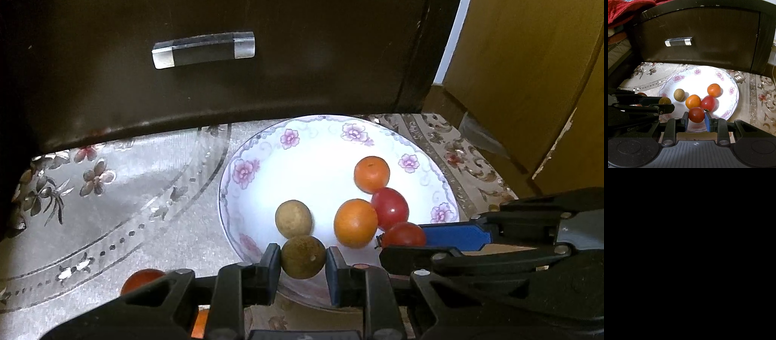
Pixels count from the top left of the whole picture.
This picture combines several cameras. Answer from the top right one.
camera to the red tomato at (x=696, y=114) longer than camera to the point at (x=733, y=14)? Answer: no
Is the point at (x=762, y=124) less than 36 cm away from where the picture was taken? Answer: yes
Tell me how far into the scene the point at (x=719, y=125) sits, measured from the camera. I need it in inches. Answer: 3.0 in
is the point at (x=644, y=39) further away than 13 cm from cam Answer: yes
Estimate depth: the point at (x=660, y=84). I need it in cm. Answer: 29.1 cm
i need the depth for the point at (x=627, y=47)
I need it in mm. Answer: 358 mm
